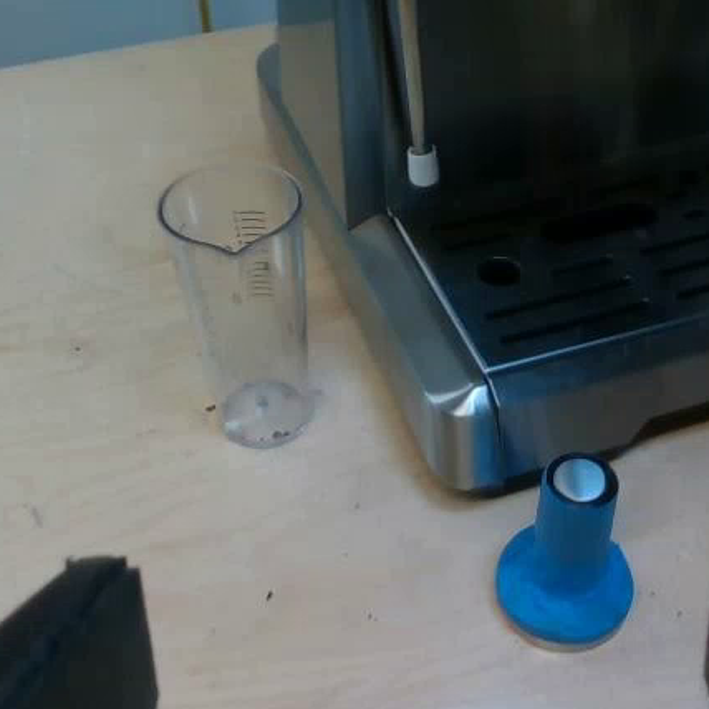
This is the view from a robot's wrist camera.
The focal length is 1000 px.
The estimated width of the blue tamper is 1.8 inches.
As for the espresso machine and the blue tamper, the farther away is the espresso machine.
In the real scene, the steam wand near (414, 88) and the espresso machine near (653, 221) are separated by 5.1 inches, point to point.
